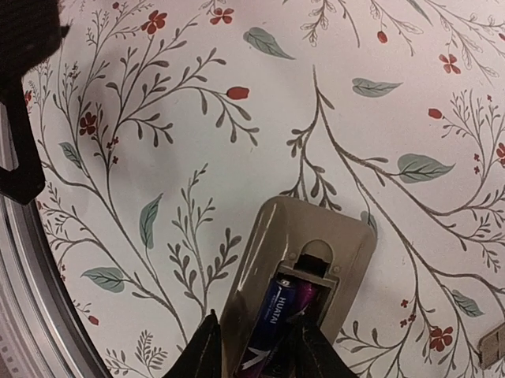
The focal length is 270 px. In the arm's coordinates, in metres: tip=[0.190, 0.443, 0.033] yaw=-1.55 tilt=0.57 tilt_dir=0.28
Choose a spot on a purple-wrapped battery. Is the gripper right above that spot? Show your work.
Purple-wrapped battery: at (278, 302)
Spot straight below the gripper: (257, 324)
Offset right in the picture ≈ 0.008 m
Offset up in the picture ≈ 0.009 m
Picture right, in the arm's axes = (cos(yaw), sin(yaw)) = (cos(-1.55), sin(-1.55)) = (0.021, -1.000)
Picture up, in the arm's axes = (-sin(yaw), cos(yaw)) = (1.000, 0.021)
Move = offset right * picture right + offset up * picture up = 0.008 * (0.021, -1.000) + 0.009 * (1.000, 0.021) = (0.009, -0.008) m
Target = tip + move = (0.190, 0.443) + (0.009, -0.008) = (0.199, 0.435) m
Distance to move = sqrt(0.009^2 + (-0.008)^2) = 0.012 m
Lined up (within 0.02 m)? 0.012 < 0.02, so yes
